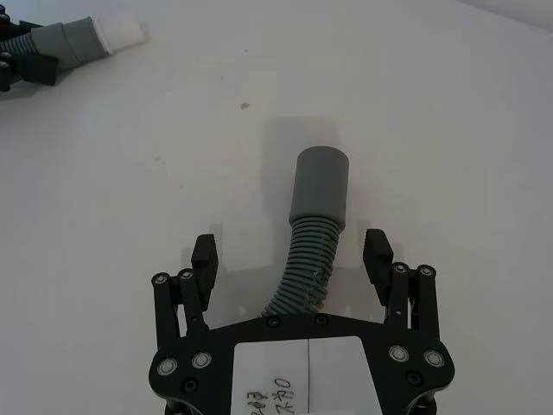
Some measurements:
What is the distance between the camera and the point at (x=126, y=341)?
15.7 cm
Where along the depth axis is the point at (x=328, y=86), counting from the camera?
20.2 cm
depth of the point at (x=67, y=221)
18.0 cm
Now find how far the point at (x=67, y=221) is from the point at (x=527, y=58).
28.0 cm
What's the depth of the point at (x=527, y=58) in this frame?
20.2 cm
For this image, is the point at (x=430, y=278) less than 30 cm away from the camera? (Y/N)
Y
